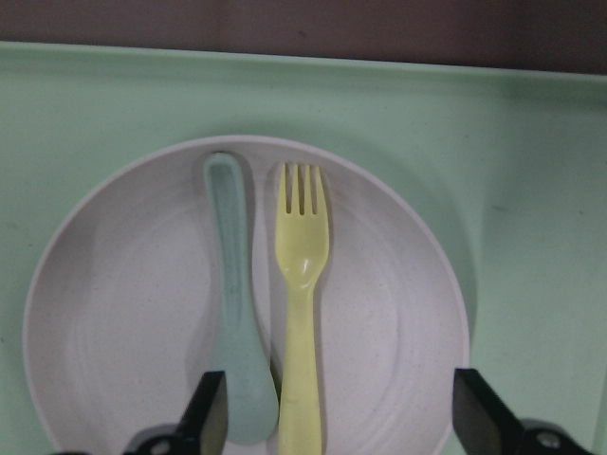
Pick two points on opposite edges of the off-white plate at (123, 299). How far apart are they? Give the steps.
True size ≈ 18.9 cm
Edges: (28, 295), (460, 295)
Size in pixels = 460 − 28 = 432 px
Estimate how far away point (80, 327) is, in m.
0.211
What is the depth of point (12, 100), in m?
0.205
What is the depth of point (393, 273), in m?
0.215
